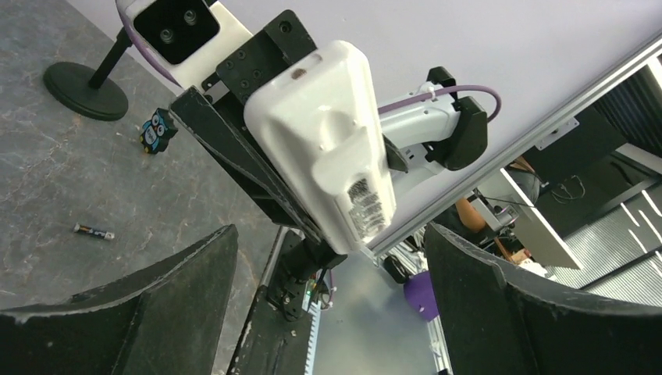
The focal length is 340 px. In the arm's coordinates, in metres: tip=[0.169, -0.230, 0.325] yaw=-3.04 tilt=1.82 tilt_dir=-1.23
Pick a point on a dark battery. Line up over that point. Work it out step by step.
Dark battery: at (83, 230)
Spot straight below the gripper: below the image
Error right in the image ~ -0.118 m
Error up in the image ~ 0.196 m
Image right, in the arm's axes = (cos(yaw), sin(yaw)) = (cos(-3.04), sin(-3.04)) = (-0.995, -0.101)
Image up, in the arm's axes = (-sin(yaw), cos(yaw)) = (0.101, -0.995)
Move = error right * image right + error up * image up = -0.118 * (-0.995, -0.101) + 0.196 * (0.101, -0.995) = (0.137, -0.183) m
Goal = tip + move = (0.169, -0.230) + (0.137, -0.183) = (0.306, -0.413) m
Distance to move = sqrt(0.137**2 + (-0.183)**2) = 0.229 m
Already lined up (within 0.02 m)? 0.229 >= 0.02, so no
